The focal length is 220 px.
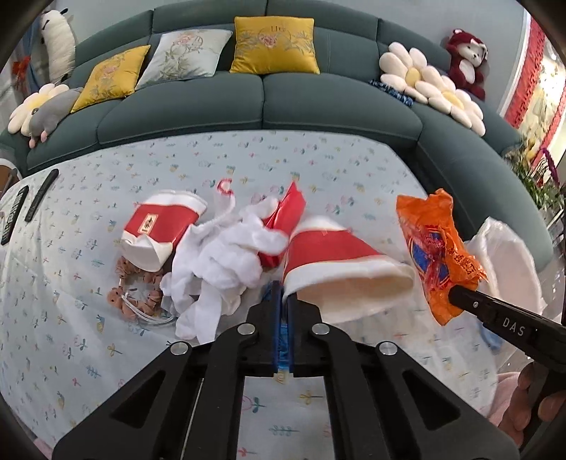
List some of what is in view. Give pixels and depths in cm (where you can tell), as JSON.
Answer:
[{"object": "sofa", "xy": [318, 105], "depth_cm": 69.5}, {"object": "flowered cloth", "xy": [88, 354]}, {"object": "orange bag", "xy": [435, 247], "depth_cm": 18.1}, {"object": "red wrapper", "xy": [286, 216], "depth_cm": 22.4}, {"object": "red-and-white paper cup", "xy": [336, 255], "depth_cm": 13.6}]

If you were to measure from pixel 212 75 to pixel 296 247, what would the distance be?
98.3 cm

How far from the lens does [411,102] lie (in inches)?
33.72

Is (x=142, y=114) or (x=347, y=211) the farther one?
(x=142, y=114)

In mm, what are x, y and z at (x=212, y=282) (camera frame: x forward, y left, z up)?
(162, 56, -41)

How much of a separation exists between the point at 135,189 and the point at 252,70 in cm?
90.7

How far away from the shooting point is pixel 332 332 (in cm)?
7.7

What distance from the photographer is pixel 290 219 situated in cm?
23.1

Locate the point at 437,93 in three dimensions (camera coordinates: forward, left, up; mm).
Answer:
(882, -932, 828)

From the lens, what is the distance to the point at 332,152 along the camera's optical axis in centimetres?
37.2

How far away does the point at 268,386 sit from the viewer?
153 mm

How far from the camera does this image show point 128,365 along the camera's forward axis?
0.139 metres

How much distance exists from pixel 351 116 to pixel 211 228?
0.743 metres

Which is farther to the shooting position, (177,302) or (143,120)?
(143,120)

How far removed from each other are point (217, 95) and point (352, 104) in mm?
516

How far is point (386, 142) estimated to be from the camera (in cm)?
80.4

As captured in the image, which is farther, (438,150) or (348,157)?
(438,150)

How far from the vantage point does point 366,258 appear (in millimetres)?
133
